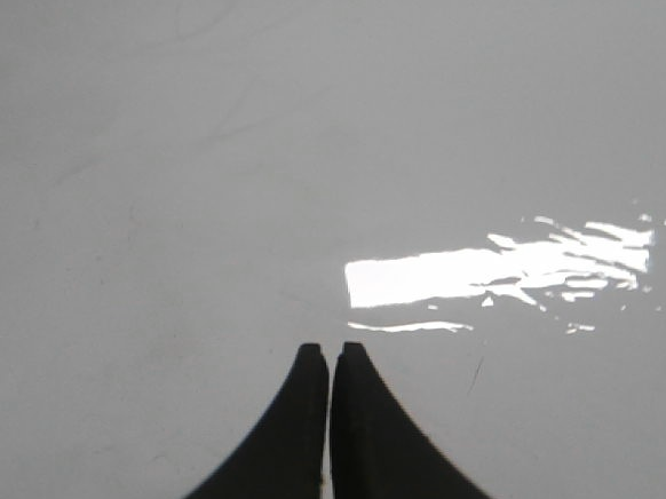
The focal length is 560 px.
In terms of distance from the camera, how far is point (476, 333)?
246 mm

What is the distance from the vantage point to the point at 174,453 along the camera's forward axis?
0.227m

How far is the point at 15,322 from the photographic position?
0.251 metres

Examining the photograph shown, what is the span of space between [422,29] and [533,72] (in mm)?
72

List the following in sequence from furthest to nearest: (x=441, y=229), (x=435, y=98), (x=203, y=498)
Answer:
(x=435, y=98) → (x=441, y=229) → (x=203, y=498)

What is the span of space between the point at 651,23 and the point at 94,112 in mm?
333

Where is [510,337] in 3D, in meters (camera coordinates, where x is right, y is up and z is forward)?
(0.076, -0.037, 0.245)

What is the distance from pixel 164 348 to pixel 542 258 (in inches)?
6.87

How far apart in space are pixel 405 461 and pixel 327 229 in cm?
20.1

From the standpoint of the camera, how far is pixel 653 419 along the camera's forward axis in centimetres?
22.7

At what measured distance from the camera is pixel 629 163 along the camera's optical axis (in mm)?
288

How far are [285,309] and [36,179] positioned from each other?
151 millimetres

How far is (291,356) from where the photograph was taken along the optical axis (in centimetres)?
24.4

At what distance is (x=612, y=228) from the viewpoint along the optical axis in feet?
0.883

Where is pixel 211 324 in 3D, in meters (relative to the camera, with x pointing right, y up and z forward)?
(-0.054, -0.033, 0.250)

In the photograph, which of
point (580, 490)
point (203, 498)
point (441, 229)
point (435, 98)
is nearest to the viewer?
point (203, 498)

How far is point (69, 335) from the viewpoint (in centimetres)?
24.8

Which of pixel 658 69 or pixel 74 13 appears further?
pixel 74 13

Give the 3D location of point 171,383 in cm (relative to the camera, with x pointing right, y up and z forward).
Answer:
(-6.7, -5.6, 23.8)

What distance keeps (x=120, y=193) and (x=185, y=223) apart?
4.0 centimetres

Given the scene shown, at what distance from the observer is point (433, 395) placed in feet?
0.771

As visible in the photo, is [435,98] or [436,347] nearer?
[436,347]
